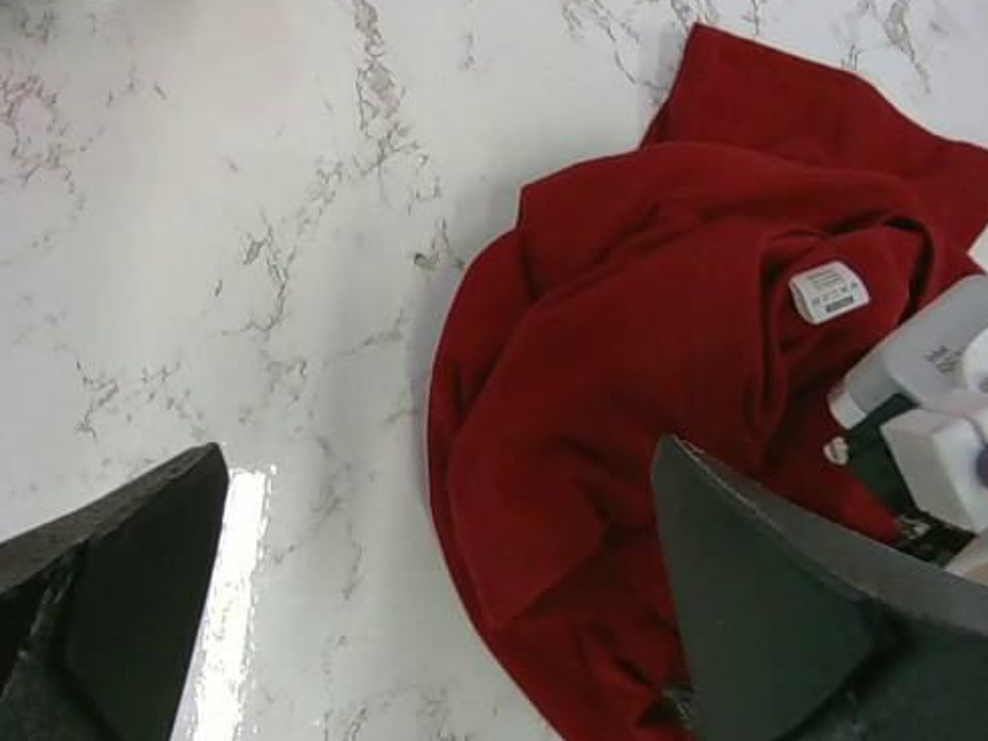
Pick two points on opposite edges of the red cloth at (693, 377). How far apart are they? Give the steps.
Real span ≈ 31.2 cm
Edge pixels: (529, 698), (849, 75)
Span in the image = sqrt((849 - 529)^2 + (698 - 75)^2) = 700 px
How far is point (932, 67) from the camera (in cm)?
38.6
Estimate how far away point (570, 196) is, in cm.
31.2
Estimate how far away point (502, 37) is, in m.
0.364
